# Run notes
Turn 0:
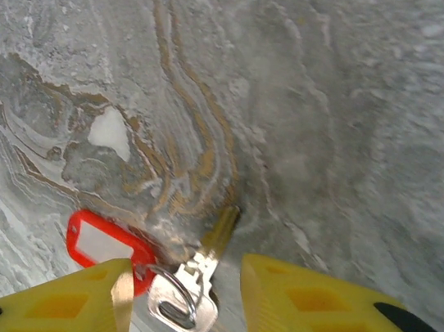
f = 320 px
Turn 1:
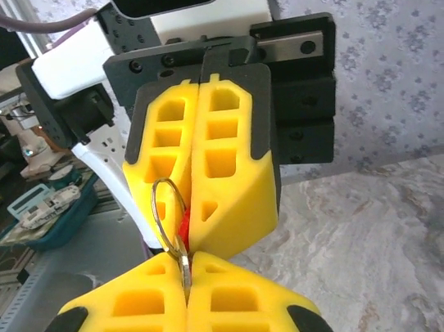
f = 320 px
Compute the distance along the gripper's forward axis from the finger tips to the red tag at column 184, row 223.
0.8 cm
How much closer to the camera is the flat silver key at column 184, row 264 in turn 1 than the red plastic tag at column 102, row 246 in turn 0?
4.8 cm
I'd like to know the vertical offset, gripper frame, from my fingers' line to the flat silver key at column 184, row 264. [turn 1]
up by 1.0 cm
